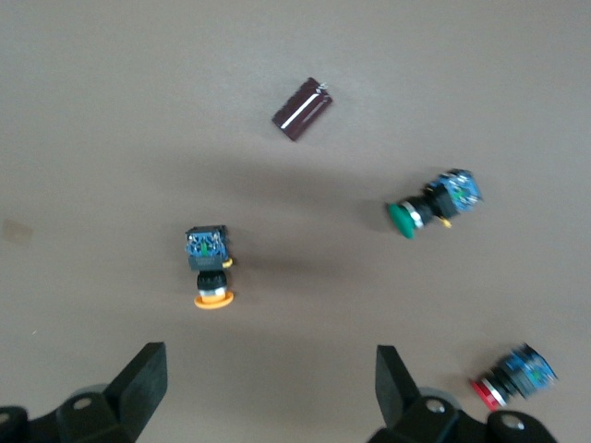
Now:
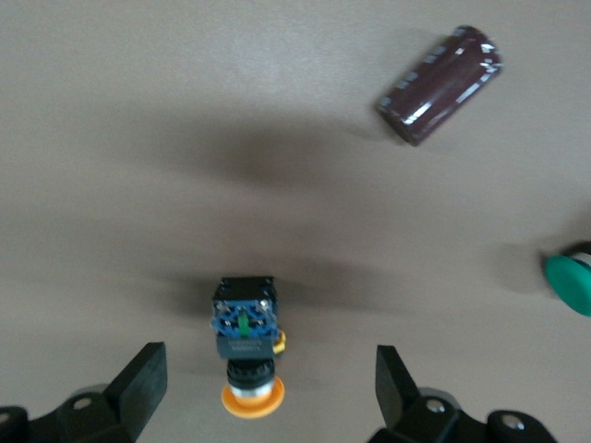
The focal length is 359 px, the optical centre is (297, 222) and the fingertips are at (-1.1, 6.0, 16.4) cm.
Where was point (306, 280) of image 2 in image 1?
[244, 226]
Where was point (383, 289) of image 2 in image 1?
[292, 232]
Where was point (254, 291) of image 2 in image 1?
[210, 229]
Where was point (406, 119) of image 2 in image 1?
[281, 126]
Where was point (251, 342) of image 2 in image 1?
[209, 259]
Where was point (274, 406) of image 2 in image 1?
[226, 302]
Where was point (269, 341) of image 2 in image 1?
[219, 258]
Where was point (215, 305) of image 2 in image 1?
[187, 237]
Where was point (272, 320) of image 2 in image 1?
[220, 246]
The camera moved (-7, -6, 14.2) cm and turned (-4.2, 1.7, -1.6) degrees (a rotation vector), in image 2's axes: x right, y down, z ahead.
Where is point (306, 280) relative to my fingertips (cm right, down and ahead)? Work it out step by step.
Same point in image 1: (244, 226)
Lens distortion: small
Without the rotation = (244, 226) rotated by (4.2, -1.7, 1.6) degrees = (233, 198)
Disparity in y = 198 − 280 = -82 px
Pixels from centre = 198 − 222 = -24 px
Depth = (focal length × move down − pixels from centre × move ahead) ÷ disparity = (359 × (-6) − (-24) × 14.2) ÷ (-82) = (-2154 − (-340.8)) ÷ (-82) = -1813.2 ÷ (-82) = 22.1 cm
Right of the camera = (x − centre x) × depth ÷ focal length = (306 − 297) × 22.1 ÷ 359 = 0.6 cm
Down from the camera = (y − centre y) × depth ÷ focal length = (280 − 222) × 22.1 ÷ 359 = 3.6 cm
Offset = (right, down, depth) − fingertips = (0.6, 3.6, 22.1) − (-1.1, 6.0, 16.4) = (1.7, -2.4, 5.7) cm
Would the fingertips close on that exact spot? no
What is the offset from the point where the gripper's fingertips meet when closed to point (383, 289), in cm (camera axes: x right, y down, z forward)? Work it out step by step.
Same point in image 1: (292, 232)
Lens distortion: small
Without the rotation = (292, 232) rotated by (4.2, -1.7, 1.6) degrees = (281, 205)
Disparity in x = 281 − 383 = -102 px
Pixels from centre = 281 − 297 = -16 px
Depth = (focal length × move right − pixels from centre × move ahead) ÷ disparity = (359 × (-7) − (-16) × 14.2) ÷ (-102) = (-2513 − (-227.2)) ÷ (-102) = -2285.8 ÷ (-102) = 22.4 cm
Right of the camera = (x − centre x) × depth ÷ focal length = (383 − 297) × 22.4 ÷ 359 = 5.4 cm
Down from the camera = (y − centre y) × depth ÷ focal length = (289 − 222) × 22.4 ÷ 359 = 4.2 cm
Offset = (right, down, depth) − fingertips = (5.4, 4.2, 22.4) − (-1.1, 6.0, 16.4) = (6.5, -1.8, 6.0) cm
Would the fingertips close on that exact spot? no
